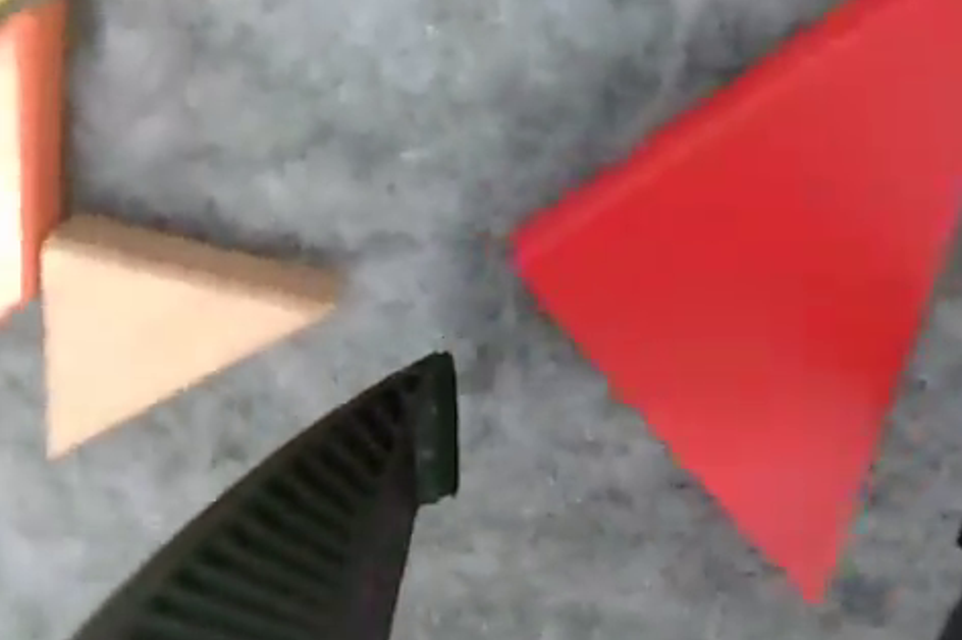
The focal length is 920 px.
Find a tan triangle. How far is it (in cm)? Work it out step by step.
Location: (143, 323)
Opposite edges: (121, 222), (202, 380)
Size in the image = sqrt((202 - 121)^2 + (380 - 222)^2) = 178 px
True size: about 2.1 cm
Distance = focal length * true size / size in the image = 920 * 2.1 / 178 = 10.9 cm
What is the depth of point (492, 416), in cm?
12.4
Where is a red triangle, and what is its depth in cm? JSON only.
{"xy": [795, 261], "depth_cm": 10.2}
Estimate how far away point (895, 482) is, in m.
0.128
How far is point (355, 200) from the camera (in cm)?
11.1
